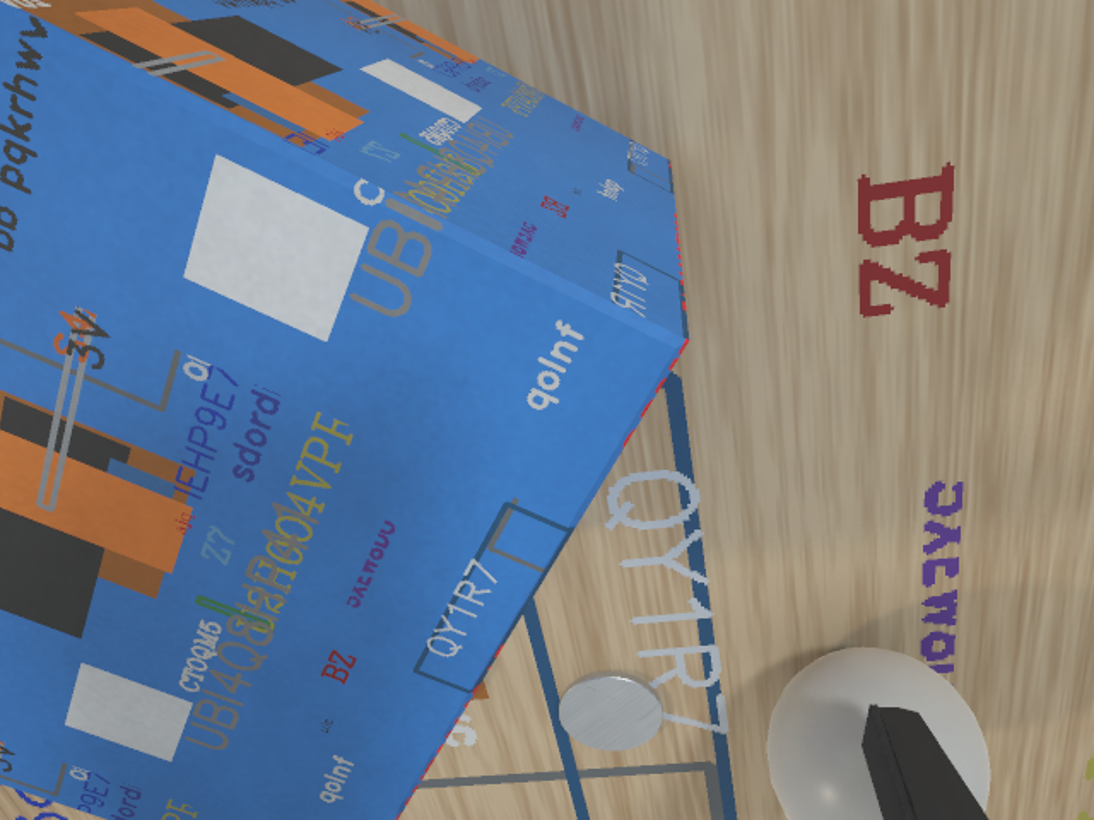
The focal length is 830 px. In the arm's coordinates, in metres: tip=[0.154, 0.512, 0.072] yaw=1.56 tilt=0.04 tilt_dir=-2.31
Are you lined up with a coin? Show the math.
Coin: at (611, 711)
Where the gripper would land: (634, 580)
Offset right in the image ≈ -0.005 m
Offset up in the image ≈ -0.035 m
Image right, in the arm's axes = (cos(yaw), sin(yaw)) = (cos(1.56), sin(1.56)) = (0.011, 1.000)
Image up, in the arm's axes = (-sin(yaw), cos(yaw)) = (-1.000, 0.011)
Move = offset right × image right + offset up × image up = -0.005 × (0.011, 1.000) + (-0.035) × (-1.000, 0.011) = (0.035, -0.005) m
New position = tip + move = (0.154, 0.512) + (0.035, -0.005) = (0.189, 0.507) m
Distance to move = √(0.035² + (-0.005)²) = 0.035 m
Lined up (within 0.02 m)? 0.035 ≥ 0.02, so no
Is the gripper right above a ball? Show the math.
Ball: at (835, 728)
Where the gripper would land: (634, 580)
Offset right in the image ≈ 0.035 m
Offset up in the image ≈ -0.010 m
Image right, in the arm's axes = (cos(yaw), sin(yaw)) = (cos(1.56), sin(1.56)) = (0.011, 1.000)
Image up, in the arm's axes = (-sin(yaw), cos(yaw)) = (-1.000, 0.011)
Move = offset right × image right + offset up × image up = 0.035 × (0.011, 1.000) + (-0.010) × (-1.000, 0.011) = (0.010, 0.035) m
New position = tip + move = (0.154, 0.512) + (0.010, 0.035) = (0.164, 0.547) m
Distance to move = √(0.010² + 0.035²) = 0.036 m
Lined up (within 0.02 m)? 0.036 ≥ 0.02, so no
